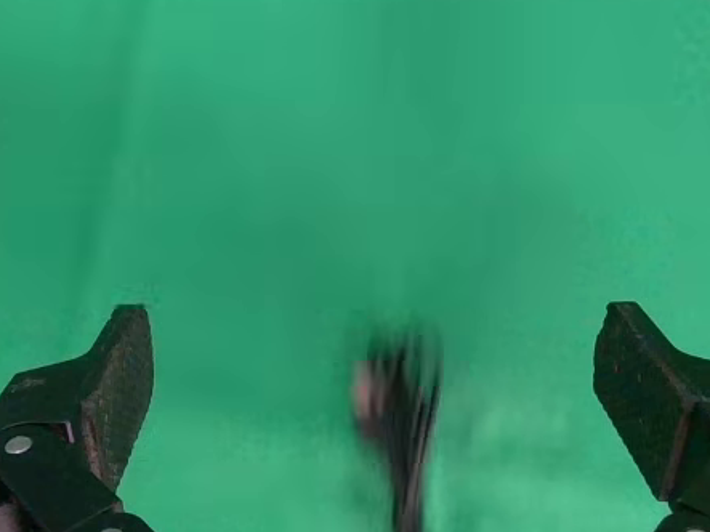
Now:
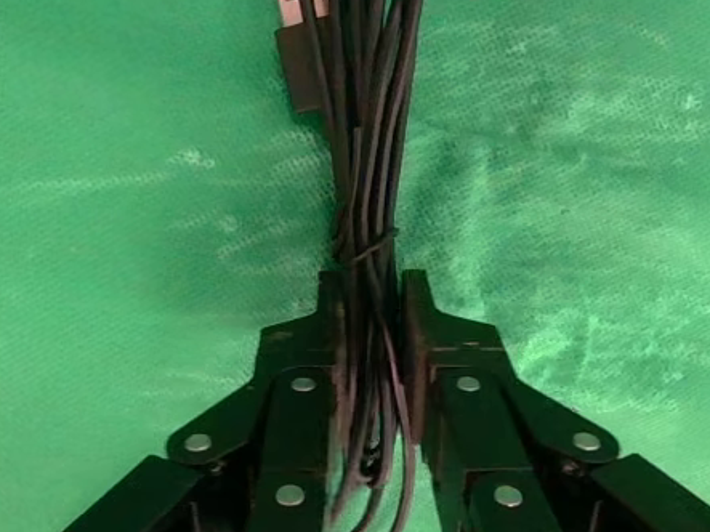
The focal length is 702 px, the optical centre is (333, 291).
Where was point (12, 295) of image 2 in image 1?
out of view
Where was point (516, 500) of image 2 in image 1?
on the gripper
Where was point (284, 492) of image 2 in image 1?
on the gripper
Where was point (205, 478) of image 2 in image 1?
on the gripper
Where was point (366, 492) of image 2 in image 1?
out of view
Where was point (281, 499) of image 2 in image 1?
on the gripper
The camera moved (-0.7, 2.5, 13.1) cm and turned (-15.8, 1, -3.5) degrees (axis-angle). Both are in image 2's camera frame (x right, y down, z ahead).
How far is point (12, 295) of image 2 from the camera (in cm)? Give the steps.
Match in image 1: out of view, so can't triangulate
Depth by eye ≈ 15.0 cm
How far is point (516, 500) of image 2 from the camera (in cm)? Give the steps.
Match in image 1: it moves with the camera, so can't triangulate
Depth by eye ≈ 8.6 cm
